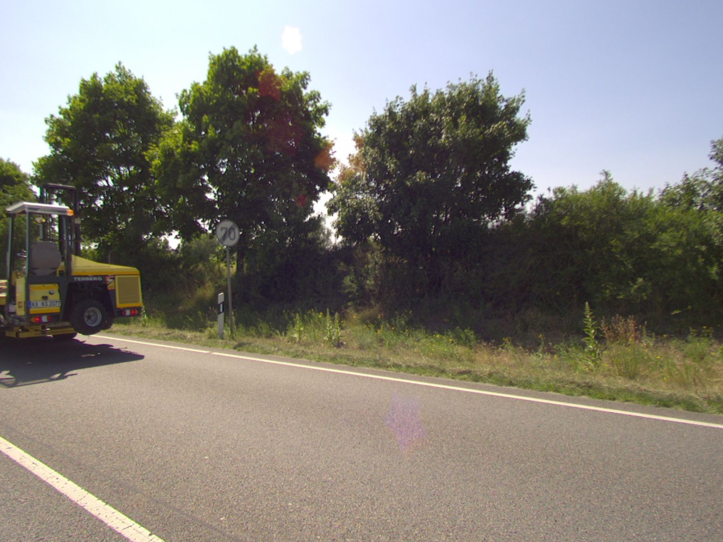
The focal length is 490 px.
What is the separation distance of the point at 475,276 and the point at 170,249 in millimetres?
16472

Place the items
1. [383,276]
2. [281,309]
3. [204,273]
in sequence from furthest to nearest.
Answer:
[204,273] → [281,309] → [383,276]

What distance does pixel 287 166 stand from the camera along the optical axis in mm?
17214

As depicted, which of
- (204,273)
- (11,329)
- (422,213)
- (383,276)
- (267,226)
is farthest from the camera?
(204,273)

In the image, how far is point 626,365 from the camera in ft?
28.6

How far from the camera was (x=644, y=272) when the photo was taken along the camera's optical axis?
412 inches

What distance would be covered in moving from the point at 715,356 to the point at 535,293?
13.3 ft

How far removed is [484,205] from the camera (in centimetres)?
1353

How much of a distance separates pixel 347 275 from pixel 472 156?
4.77m

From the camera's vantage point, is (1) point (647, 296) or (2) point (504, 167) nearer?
(1) point (647, 296)

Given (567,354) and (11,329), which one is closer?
(11,329)

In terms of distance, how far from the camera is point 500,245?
1293 centimetres

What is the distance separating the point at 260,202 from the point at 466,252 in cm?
706

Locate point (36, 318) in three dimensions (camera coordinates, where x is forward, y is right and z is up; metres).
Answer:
(7.62, -5.35, -0.77)

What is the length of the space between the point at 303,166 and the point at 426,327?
881 cm

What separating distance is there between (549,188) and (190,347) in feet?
28.8

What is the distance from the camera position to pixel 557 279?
38.1 ft

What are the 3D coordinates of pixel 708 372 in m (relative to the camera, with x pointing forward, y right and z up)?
(7.09, 4.64, -1.32)

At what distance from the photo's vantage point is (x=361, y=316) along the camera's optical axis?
13132 millimetres

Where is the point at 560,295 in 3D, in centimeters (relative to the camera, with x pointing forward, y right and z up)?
(1146, 443, -52)

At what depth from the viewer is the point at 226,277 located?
17129 mm

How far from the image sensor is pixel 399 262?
1547 centimetres
